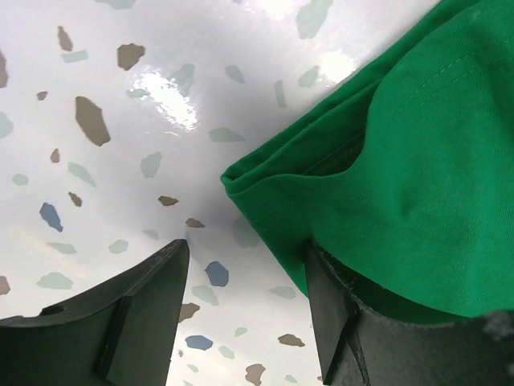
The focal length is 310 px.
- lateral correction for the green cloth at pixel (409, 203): Right
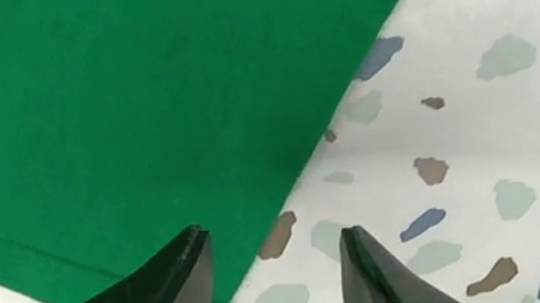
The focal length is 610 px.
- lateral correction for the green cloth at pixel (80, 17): Left
